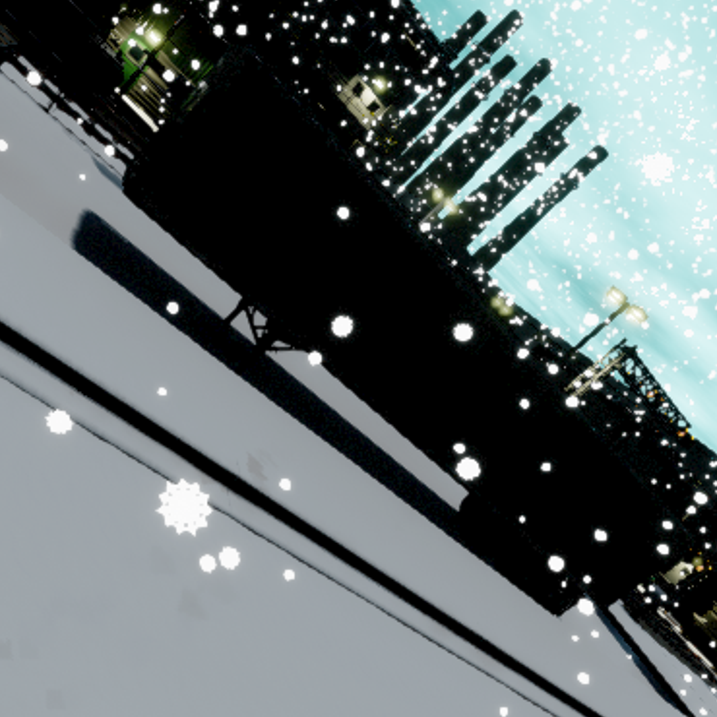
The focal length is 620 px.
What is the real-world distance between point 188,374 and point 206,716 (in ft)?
14.3

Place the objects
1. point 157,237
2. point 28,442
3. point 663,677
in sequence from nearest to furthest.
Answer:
1. point 28,442
2. point 157,237
3. point 663,677

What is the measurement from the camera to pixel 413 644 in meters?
7.87

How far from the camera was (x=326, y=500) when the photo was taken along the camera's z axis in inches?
329

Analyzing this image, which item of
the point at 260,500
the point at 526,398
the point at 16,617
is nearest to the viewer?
the point at 16,617

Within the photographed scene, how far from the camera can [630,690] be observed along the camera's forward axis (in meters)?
15.4

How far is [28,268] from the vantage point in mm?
6186

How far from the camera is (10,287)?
558 cm

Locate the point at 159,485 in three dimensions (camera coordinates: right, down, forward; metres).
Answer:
(-1.92, 1.22, 5.73)

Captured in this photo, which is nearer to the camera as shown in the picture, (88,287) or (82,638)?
(82,638)

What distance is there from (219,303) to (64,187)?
420 centimetres

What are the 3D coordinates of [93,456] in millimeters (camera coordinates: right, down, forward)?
(-2337, 866, 5175)

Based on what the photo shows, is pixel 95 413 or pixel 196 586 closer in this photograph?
pixel 196 586

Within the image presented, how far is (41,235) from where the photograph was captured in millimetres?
7152

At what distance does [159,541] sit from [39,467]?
1.19 metres

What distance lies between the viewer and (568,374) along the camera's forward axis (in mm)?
64707

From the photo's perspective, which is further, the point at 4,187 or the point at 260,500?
the point at 4,187

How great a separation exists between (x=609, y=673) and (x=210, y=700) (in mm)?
13391

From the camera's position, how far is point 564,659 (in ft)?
40.9

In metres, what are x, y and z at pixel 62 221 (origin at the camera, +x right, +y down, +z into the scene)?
(-4.88, -2.24, 9.60)

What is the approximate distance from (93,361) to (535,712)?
8.34m

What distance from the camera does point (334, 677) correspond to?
577cm

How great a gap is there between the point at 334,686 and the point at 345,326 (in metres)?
3.59
